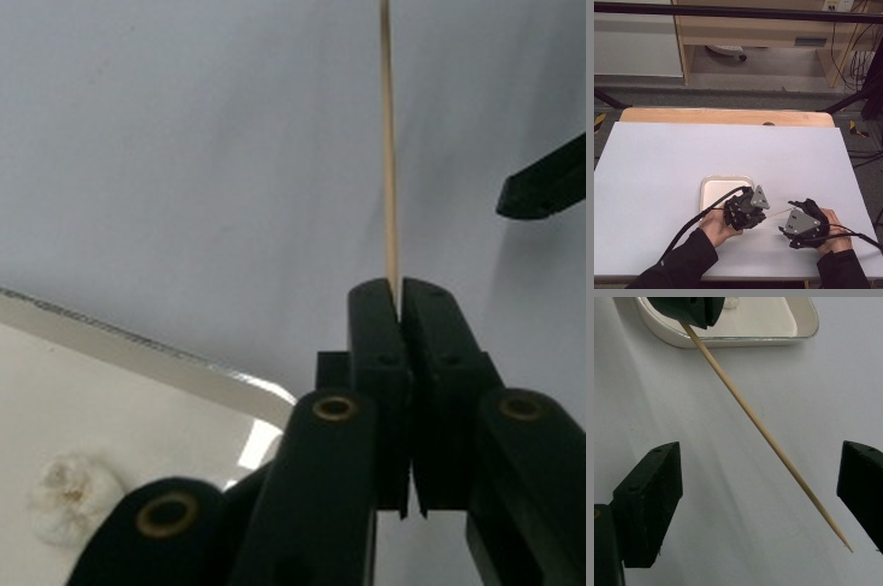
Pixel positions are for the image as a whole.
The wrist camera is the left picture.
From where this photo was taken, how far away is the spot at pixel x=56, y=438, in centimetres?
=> 15.9 cm
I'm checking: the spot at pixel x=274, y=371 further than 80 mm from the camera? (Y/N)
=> Y
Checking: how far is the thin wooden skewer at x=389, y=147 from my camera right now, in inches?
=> 7.0 in
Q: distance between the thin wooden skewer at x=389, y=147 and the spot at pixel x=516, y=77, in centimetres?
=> 5.7 cm
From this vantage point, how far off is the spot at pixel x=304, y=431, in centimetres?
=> 6.6 cm
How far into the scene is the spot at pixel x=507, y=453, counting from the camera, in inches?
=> 2.3 in
